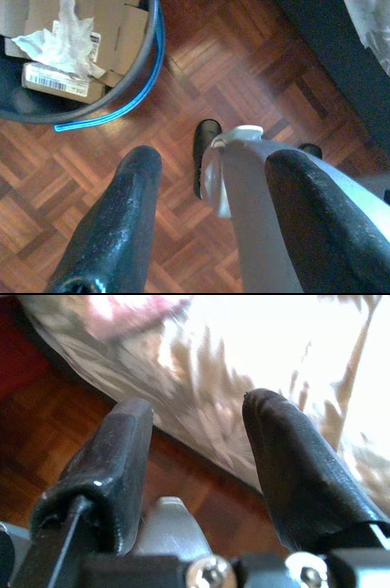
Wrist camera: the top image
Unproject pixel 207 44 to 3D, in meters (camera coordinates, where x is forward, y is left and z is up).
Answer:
(0.581, -0.027, 0.246)

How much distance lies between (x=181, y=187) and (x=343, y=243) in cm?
57.9

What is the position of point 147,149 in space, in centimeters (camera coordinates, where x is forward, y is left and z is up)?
(9.7, 1.9, -0.1)

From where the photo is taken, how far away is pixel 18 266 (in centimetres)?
63.7

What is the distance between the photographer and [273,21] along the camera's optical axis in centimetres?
57.8

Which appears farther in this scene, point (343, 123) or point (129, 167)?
point (343, 123)

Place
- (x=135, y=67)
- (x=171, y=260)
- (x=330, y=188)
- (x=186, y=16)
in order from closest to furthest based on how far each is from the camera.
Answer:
(x=330, y=188)
(x=135, y=67)
(x=186, y=16)
(x=171, y=260)

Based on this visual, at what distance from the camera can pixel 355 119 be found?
619 millimetres

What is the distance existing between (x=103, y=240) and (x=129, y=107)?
32.8 centimetres

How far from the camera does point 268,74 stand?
59.6 cm

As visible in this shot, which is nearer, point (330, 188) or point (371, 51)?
point (330, 188)

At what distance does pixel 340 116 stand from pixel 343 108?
2.2 centimetres

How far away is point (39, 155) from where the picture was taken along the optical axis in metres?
0.602

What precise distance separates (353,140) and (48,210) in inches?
31.75

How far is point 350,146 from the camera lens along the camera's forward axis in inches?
24.76

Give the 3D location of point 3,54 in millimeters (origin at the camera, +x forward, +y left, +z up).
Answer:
(402, 318, 155)

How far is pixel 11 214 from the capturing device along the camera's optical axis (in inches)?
24.33

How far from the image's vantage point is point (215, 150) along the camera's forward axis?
1.167ft

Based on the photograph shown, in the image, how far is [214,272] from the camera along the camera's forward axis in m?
0.662

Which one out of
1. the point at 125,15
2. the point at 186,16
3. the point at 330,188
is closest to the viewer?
the point at 330,188

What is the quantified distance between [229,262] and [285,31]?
23.91 inches

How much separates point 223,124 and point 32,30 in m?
0.421

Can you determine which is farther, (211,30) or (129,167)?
(211,30)
